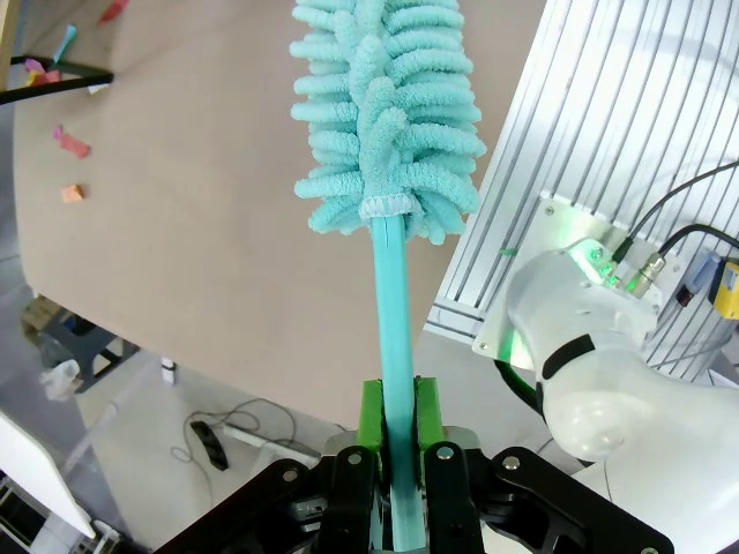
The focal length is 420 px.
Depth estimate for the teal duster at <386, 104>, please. 11.1 centimetres
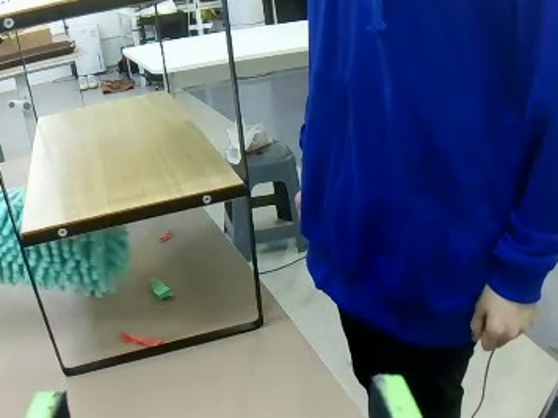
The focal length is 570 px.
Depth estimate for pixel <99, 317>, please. 59.6 centimetres
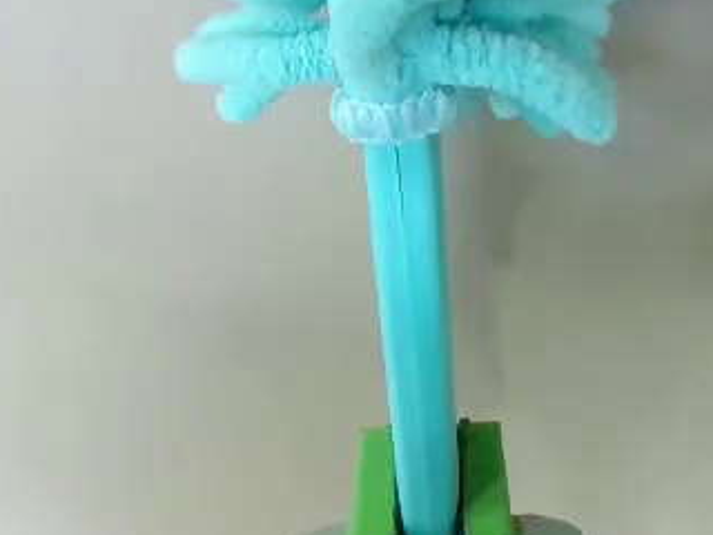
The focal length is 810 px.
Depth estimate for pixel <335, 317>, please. 21.6 centimetres
